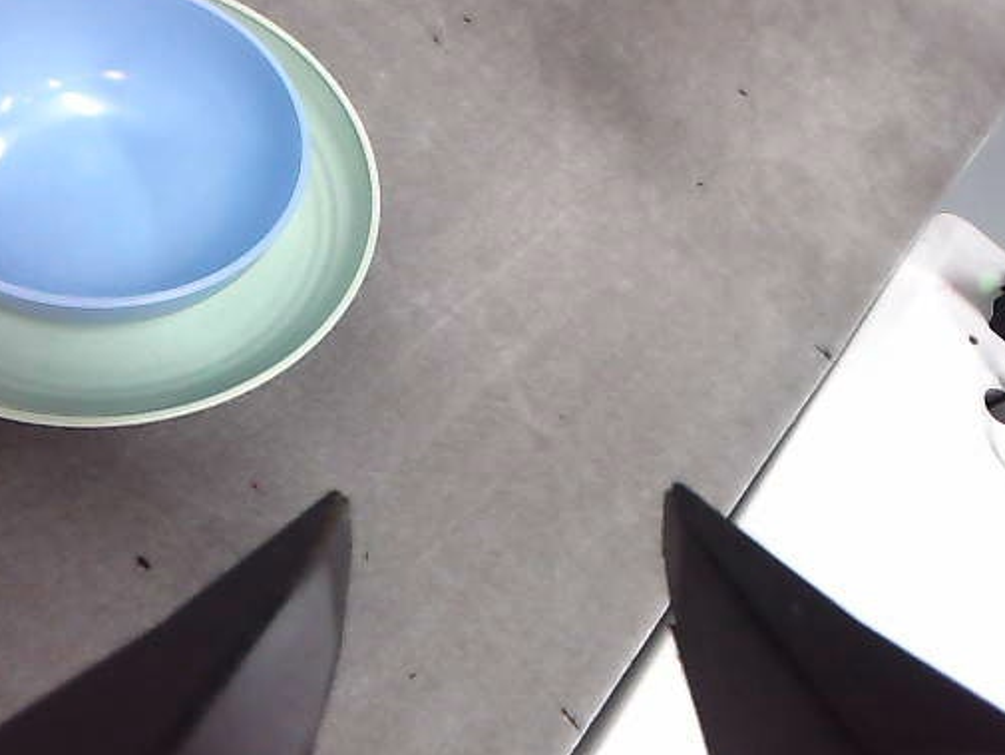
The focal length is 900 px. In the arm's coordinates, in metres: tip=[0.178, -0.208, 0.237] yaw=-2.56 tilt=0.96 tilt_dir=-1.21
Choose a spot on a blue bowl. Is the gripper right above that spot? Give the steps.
Blue bowl: pixel (80, 140)
Spot straight below the gripper: (322, 730)
Error right in the picture ≈ -0.114 m
Error up in the picture ≈ 0.187 m
Picture right, in the arm's axes = (cos(yaw), sin(yaw)) = (cos(-2.56), sin(-2.56)) = (-0.836, -0.549)
Picture up, in the arm's axes = (-sin(yaw), cos(yaw)) = (0.549, -0.836)
Move = error right · picture right + error up · picture up = -0.114 · (-0.836, -0.549) + 0.187 · (0.549, -0.836) = (0.198, -0.094) m
Target = tip + move = (0.178, -0.208) + (0.198, -0.094) = (0.376, -0.302) m
Length of the move = √(0.198² + (-0.094)²) = 0.219 m
Lined up (within 0.02 m)? 0.219 ≥ 0.02, so no
